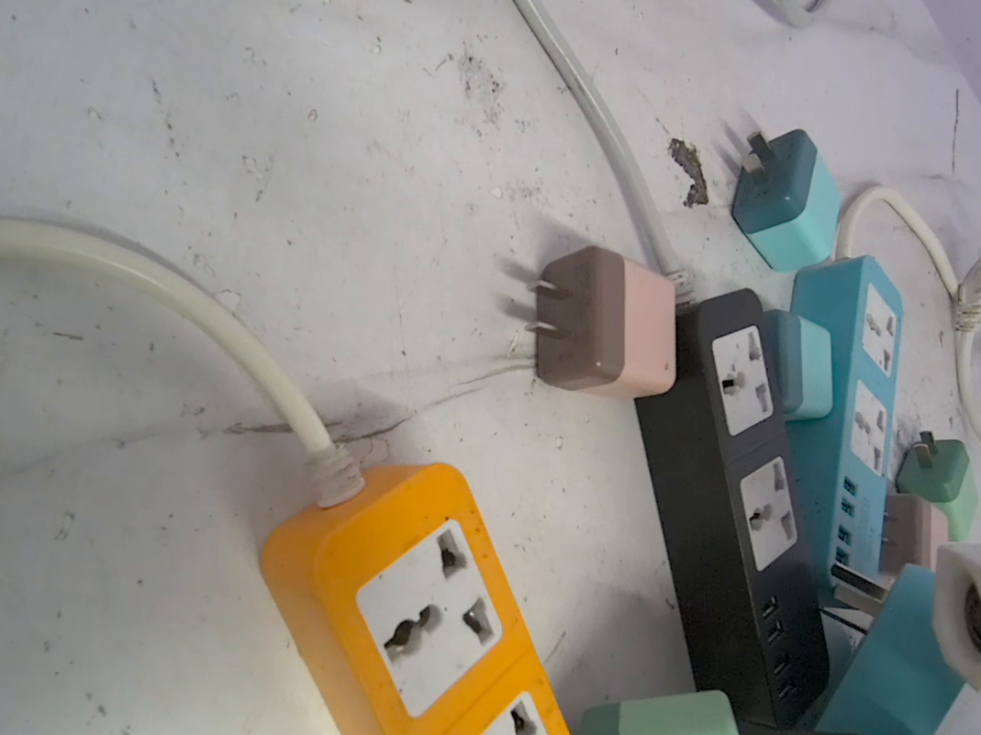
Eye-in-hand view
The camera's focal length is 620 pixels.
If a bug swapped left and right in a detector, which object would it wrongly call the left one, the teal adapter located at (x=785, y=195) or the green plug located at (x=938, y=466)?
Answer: The green plug.
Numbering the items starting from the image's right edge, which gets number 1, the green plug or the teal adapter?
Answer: The green plug.
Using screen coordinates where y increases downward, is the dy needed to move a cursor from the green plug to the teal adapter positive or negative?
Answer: Negative.
